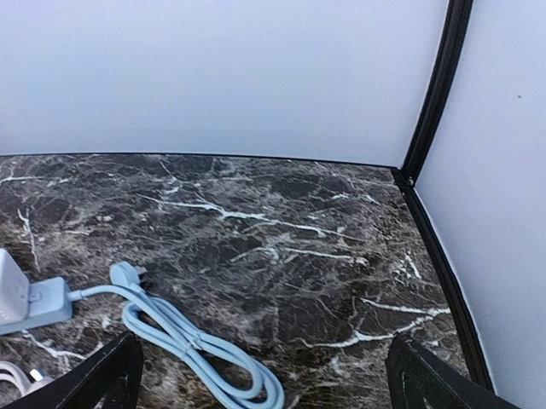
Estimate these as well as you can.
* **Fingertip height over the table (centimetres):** 17.2
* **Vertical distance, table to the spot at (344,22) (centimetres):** 24.0
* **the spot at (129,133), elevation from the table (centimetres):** 2.6
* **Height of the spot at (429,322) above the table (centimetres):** 0.0
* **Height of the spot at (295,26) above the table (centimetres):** 22.3
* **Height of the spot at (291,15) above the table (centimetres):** 24.0
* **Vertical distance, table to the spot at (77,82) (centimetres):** 14.0
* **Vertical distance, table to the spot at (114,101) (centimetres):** 9.4
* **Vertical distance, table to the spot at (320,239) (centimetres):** 0.0
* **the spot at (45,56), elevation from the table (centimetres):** 20.1
